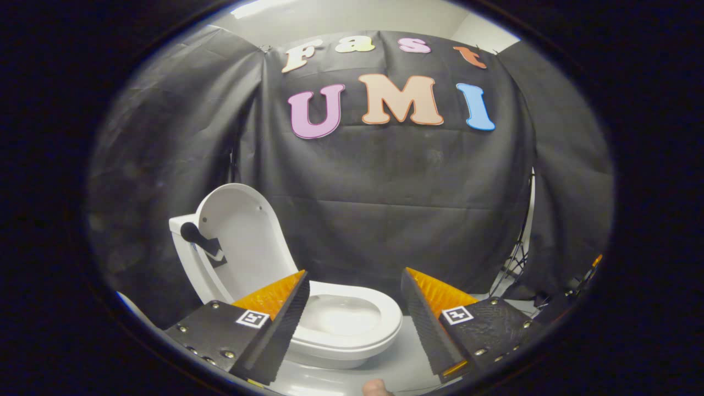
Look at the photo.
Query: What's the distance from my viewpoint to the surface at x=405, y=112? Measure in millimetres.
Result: Around 674 mm.
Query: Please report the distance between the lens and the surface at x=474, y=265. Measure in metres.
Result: About 0.706 m from the camera.
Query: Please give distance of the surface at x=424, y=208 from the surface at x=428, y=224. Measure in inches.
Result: Roughly 3.2 in in a straight line.
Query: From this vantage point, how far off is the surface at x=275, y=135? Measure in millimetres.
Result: The surface at x=275, y=135 sits about 838 mm away.
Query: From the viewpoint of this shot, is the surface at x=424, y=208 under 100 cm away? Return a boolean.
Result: true
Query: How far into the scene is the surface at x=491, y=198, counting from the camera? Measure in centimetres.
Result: About 63.9 cm.
